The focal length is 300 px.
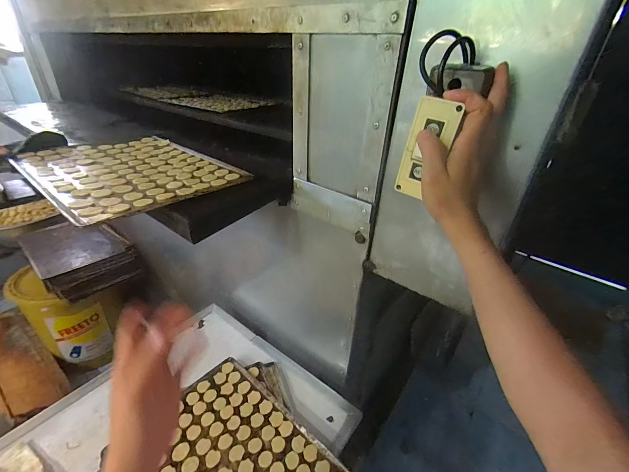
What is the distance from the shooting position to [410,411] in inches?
55.75

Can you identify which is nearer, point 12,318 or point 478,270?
point 478,270

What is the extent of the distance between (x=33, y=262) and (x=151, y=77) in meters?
1.059

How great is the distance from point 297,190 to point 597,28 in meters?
0.495

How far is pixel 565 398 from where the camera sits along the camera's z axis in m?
0.312

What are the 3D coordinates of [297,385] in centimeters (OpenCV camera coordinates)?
(-4.6, 41.2, 82.3)

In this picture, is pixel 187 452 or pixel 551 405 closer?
pixel 551 405

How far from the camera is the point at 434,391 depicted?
1412 mm

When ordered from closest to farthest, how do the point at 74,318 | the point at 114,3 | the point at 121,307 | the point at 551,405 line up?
1. the point at 551,405
2. the point at 114,3
3. the point at 74,318
4. the point at 121,307

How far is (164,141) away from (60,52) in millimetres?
1018

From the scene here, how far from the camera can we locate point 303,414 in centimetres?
76.5

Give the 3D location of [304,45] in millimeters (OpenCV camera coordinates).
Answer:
(-18, -327, 513)

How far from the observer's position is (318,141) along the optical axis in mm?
581

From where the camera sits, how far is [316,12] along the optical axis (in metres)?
0.477

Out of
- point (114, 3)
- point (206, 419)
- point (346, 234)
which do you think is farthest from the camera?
point (114, 3)

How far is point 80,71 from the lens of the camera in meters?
1.412

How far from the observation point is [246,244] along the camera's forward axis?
3.267 feet

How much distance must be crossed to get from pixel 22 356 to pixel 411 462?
1.980 metres

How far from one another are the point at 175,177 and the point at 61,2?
1.004 metres

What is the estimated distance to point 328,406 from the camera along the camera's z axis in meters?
0.778

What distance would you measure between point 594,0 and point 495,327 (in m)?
0.349

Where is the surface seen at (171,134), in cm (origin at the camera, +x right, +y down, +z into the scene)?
(-45.4, -32.3, 94.8)

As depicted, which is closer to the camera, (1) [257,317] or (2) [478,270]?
(2) [478,270]
